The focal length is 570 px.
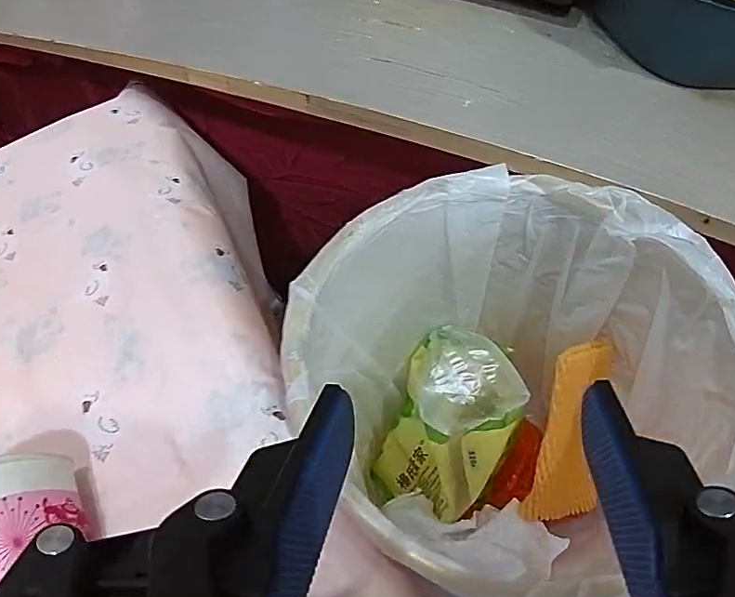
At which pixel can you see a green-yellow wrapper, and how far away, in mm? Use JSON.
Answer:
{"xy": [440, 432], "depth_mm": 369}

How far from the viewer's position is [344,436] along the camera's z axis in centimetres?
11.5

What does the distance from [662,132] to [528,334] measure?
0.182 m

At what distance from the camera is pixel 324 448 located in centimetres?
10.3

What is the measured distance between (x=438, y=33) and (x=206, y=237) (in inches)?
10.21

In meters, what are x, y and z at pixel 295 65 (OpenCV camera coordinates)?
(-0.059, -0.173, 0.404)

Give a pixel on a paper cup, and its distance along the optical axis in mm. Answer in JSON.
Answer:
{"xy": [8, 516], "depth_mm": 197}

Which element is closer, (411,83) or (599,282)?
(599,282)

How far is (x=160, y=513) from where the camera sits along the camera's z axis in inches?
9.39

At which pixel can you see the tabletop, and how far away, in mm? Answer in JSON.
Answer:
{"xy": [464, 60], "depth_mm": 411}

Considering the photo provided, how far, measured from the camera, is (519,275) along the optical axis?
0.390 metres

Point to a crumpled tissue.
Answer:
(510, 539)

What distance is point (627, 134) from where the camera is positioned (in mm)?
357

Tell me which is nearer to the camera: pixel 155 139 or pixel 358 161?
pixel 155 139

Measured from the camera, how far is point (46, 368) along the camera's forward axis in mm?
286

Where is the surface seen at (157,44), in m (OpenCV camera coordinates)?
(-0.190, -0.211, 0.437)

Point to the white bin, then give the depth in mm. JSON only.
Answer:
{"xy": [733, 386], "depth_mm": 262}

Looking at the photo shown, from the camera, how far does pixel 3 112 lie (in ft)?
2.408

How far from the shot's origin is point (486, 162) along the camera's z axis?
13.94 inches

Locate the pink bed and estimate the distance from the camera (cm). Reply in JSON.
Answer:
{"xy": [45, 293], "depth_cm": 31.7}

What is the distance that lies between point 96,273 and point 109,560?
0.928ft

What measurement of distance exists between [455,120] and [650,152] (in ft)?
0.447

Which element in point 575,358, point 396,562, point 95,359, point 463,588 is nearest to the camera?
point 463,588
